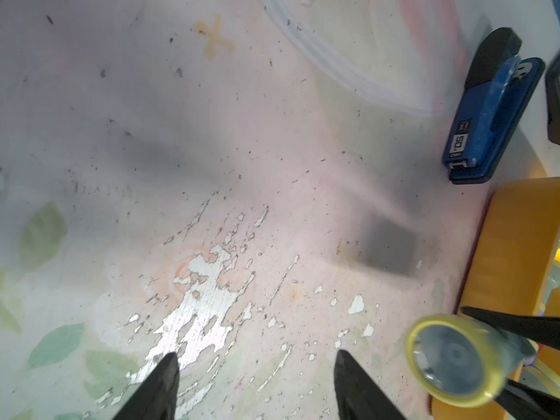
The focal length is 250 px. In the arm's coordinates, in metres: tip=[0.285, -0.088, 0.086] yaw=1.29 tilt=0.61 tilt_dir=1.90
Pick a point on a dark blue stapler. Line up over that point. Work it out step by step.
Dark blue stapler: at (490, 117)
Spot straight below the gripper: (198, 283)
Error right in the picture ≈ 0.292 m
Error up in the picture ≈ 0.117 m
Picture right, in the arm's axes = (cos(yaw), sin(yaw)) = (cos(1.29), sin(1.29)) = (0.277, 0.961)
Picture up, in the arm's axes = (-sin(yaw), cos(yaw)) = (-0.961, 0.277)
Move = error right · picture right + error up · picture up = 0.292 · (0.277, 0.961) + 0.117 · (-0.961, 0.277) = (-0.032, 0.313) m
New position = tip + move = (0.285, -0.088) + (-0.032, 0.313) = (0.253, 0.225) m
Length of the move = √((-0.032)² + 0.313²) = 0.315 m
Lined up to begin with (within 0.02 m)? 0.315 ≥ 0.02, so no
